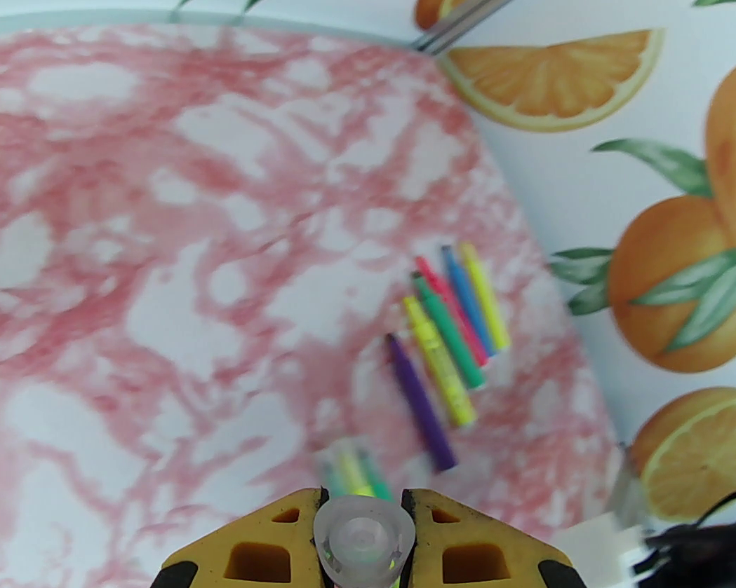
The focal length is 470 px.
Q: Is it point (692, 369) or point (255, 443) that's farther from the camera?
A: point (692, 369)
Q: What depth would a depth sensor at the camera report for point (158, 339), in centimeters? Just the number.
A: 24.5
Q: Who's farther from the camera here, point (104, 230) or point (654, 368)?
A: point (654, 368)
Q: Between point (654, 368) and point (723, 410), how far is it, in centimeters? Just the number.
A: 15.0
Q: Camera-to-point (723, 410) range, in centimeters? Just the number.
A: 55.8
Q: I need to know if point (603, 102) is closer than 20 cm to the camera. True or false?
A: False
